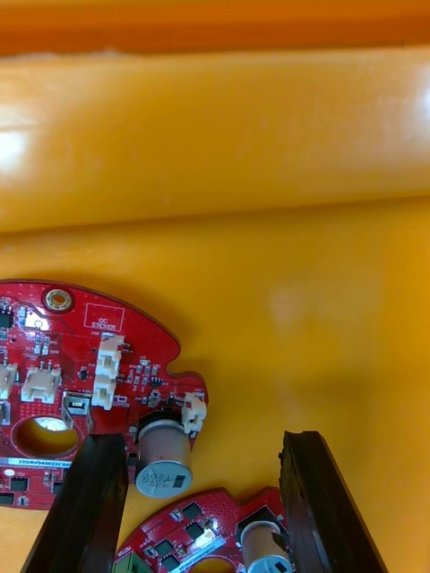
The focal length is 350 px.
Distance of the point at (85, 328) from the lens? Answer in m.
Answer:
0.092 m
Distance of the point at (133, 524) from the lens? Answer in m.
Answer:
0.132 m
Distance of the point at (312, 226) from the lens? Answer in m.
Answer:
0.105 m
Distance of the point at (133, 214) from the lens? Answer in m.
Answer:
0.095 m
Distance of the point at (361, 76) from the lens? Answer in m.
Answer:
0.093 m
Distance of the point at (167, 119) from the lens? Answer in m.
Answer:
0.089 m
